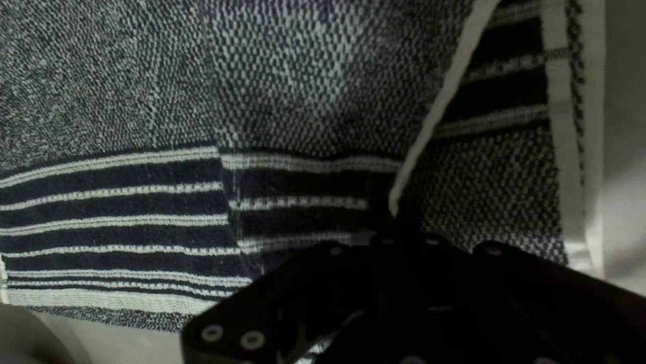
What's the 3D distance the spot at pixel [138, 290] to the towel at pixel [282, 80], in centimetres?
~20.0 centimetres

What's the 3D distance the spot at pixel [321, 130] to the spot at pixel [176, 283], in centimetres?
~16.0 centimetres

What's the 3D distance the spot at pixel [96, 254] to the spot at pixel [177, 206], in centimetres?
~9.7 centimetres

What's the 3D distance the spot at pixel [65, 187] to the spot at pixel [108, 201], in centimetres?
~4.2 centimetres

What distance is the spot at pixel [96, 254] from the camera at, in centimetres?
~27.0 centimetres

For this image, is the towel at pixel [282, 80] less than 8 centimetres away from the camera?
no

